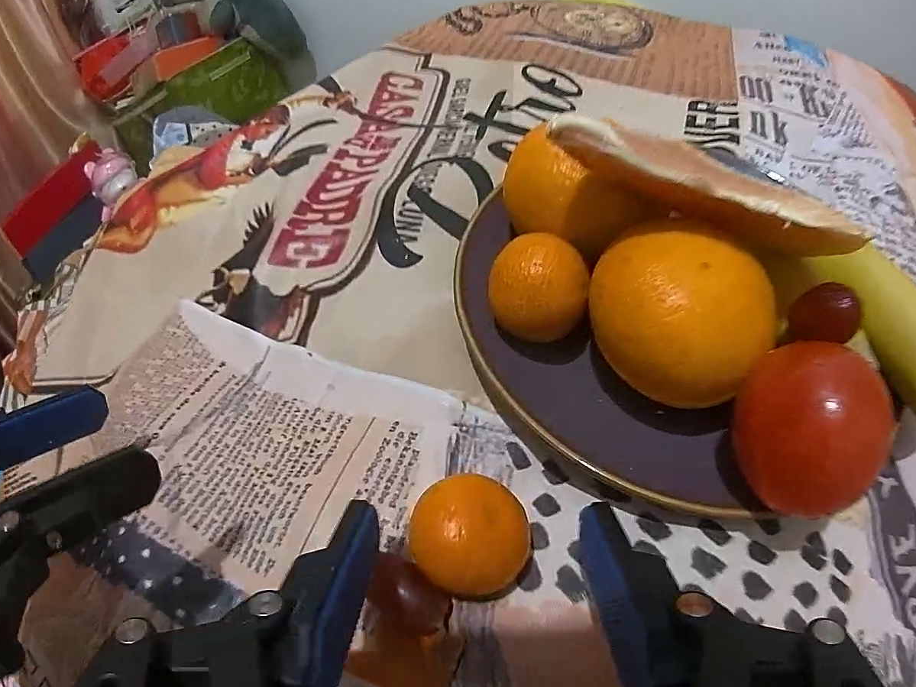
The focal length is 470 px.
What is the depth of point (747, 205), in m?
0.11
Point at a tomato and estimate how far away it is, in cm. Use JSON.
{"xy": [813, 429], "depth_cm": 9.3}
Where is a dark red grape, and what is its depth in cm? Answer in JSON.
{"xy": [406, 593], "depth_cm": 12.2}
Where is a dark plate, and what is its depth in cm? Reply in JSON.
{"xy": [567, 421], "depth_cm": 14.4}
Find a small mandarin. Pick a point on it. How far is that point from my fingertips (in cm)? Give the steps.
Where the fingertips would meet: pixel (479, 529), depth ≈ 12.9 cm
Small mandarin: pixel (538, 285), depth ≈ 14.6 cm
Ahead = object depth - fingertip depth = 14.6 - 12.9 = 1.7 cm
Right of the fingertips ≈ 1.8 cm
Down from the fingertips ≈ -7.2 cm
Straight-line distance = √(ahead² + right² + down²) = √(1.7² + 1.8² + (-7.2)²) = 7.6 cm
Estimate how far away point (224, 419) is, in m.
0.18
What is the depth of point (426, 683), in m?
0.12
